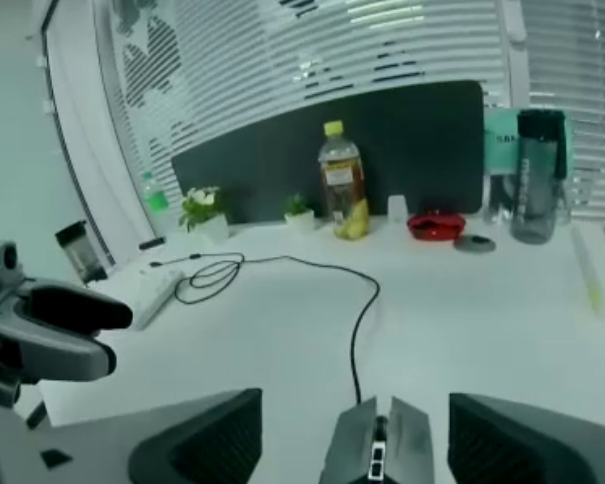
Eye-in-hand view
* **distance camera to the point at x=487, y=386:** 131 mm
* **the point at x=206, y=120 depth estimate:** 675 mm
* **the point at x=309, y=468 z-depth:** 125 mm
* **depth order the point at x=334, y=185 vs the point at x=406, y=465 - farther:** The point at x=334, y=185
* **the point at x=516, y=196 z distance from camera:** 275 mm
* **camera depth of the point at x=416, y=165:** 397 mm
